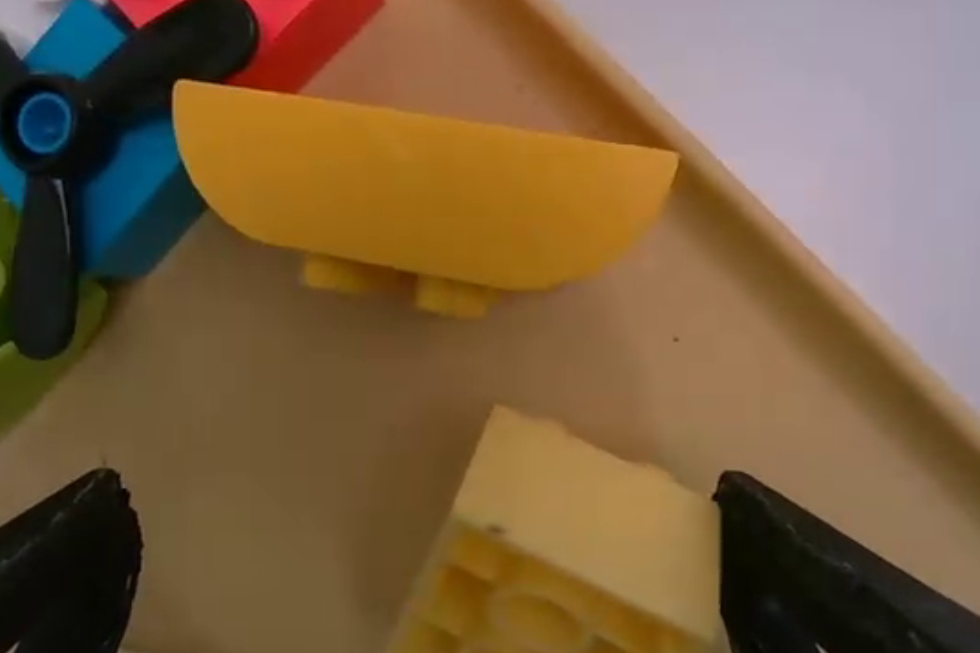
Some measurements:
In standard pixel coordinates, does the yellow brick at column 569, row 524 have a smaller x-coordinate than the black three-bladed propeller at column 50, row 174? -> No
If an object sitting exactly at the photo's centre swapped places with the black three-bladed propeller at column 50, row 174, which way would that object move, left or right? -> Left
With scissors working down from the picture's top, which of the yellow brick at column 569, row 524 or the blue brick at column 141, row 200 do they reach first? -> The blue brick
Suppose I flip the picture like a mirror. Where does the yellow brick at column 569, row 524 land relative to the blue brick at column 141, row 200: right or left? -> Left
